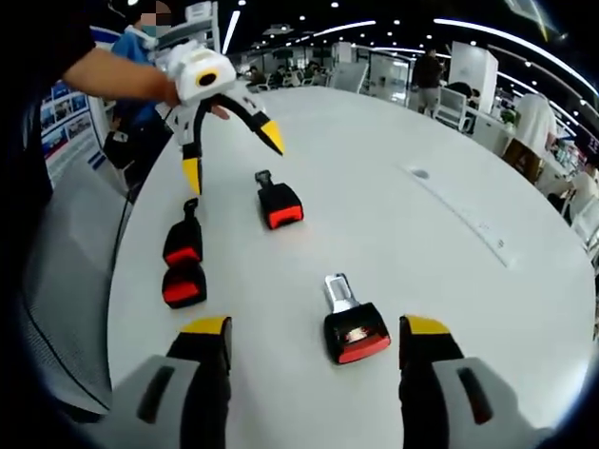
Looking through the camera, pixel (414, 270) is about 0.201 m away.
Of the two, pixel (262, 87) and pixel (437, 314), the farther is pixel (262, 87).
In camera coordinates, pixel (222, 241) has a depth of 0.257 m.
The estimated depth of pixel (196, 263) from the camera is 0.216 m.
From the camera, pixel (422, 106) is more distant than pixel (247, 199) by 2.953 m.
The real-world distance between pixel (247, 199) and pixel (222, 241) is approximately 0.091 m.
